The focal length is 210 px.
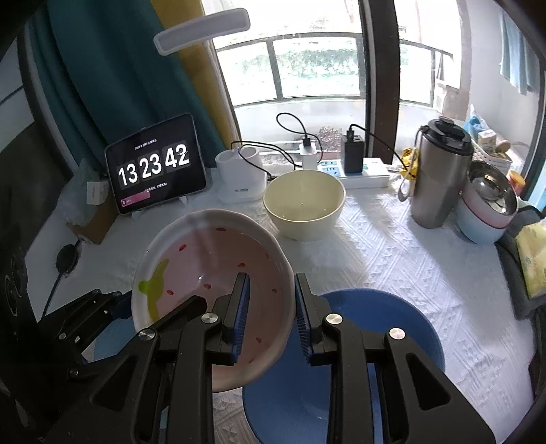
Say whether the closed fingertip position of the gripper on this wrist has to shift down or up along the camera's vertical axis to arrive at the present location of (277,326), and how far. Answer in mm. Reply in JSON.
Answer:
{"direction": "down", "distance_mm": 31}

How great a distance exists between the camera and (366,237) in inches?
11.81

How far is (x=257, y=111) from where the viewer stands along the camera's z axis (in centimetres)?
173.2

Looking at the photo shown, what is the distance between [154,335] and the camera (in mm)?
64

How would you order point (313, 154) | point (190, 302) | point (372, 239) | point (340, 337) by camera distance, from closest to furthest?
1. point (340, 337)
2. point (190, 302)
3. point (372, 239)
4. point (313, 154)

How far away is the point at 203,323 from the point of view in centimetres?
7.4

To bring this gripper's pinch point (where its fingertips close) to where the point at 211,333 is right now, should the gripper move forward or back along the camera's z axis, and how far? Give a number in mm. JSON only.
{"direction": "back", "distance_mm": 57}

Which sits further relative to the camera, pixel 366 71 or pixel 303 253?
pixel 366 71

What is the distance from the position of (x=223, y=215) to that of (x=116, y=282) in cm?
32.9

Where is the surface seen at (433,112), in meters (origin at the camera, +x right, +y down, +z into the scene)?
(1.545, -1.049, 1.325)

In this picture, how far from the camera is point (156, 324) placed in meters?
0.101

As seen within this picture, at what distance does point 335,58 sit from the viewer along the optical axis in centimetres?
131.9

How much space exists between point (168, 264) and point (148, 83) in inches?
15.81

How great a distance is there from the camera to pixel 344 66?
4.465ft

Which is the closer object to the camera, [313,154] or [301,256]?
[301,256]

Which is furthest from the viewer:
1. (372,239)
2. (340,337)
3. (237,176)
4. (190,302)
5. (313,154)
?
(237,176)

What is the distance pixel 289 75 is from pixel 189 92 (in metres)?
1.599

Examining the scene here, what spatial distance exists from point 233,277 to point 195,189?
31.6 cm

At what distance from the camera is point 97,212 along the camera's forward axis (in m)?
0.372

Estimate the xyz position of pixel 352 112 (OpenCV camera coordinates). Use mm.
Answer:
(712, -957, 1547)

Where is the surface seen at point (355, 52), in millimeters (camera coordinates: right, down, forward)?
(724, -1451, 1235)

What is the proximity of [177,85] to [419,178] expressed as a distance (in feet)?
1.497

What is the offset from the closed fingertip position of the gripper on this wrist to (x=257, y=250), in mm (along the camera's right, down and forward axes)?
(-10, -17, 17)

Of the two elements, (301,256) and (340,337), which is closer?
(340,337)

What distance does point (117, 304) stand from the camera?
0.387 ft

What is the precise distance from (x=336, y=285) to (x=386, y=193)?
0.699 ft

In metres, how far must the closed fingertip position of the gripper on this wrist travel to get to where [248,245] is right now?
0.033
